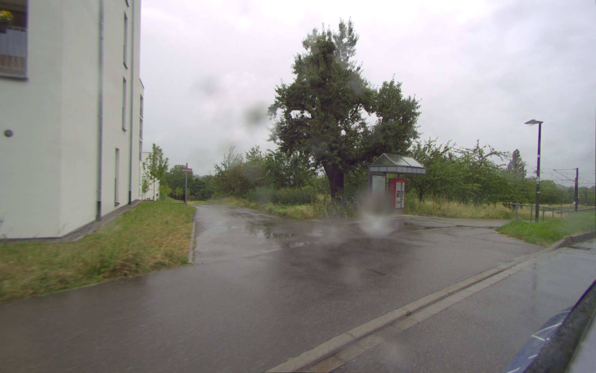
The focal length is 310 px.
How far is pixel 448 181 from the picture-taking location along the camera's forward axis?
82.2 ft

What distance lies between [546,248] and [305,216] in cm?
842

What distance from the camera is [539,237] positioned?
27.9 ft

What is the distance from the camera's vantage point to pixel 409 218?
45.2 ft

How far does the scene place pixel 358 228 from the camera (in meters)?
9.72

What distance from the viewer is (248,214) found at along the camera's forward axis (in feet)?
42.9

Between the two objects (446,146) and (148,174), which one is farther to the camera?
(446,146)

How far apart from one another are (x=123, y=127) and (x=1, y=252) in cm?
1053

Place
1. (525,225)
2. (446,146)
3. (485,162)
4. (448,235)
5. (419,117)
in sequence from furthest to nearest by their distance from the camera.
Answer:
(485,162), (446,146), (419,117), (525,225), (448,235)

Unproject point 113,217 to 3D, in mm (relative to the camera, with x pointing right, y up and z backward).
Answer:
(-6888, -1244, -11725)

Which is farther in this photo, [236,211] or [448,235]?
[236,211]

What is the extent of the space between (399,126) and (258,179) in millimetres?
20839

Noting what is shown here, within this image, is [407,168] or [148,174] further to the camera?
[148,174]

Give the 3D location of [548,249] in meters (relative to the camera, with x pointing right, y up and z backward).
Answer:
(5.97, -1.49, -7.21)

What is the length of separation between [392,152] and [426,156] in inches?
389

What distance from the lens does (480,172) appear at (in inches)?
1092

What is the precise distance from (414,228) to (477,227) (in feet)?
9.12

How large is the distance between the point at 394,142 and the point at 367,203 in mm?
3443

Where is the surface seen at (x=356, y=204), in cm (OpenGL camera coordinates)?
(320, -109, -1588)

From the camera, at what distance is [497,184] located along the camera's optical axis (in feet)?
99.5

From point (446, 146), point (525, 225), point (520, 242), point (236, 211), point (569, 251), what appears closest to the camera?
point (569, 251)

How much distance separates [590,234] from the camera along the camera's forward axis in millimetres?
9255

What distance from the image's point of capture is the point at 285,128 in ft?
66.7
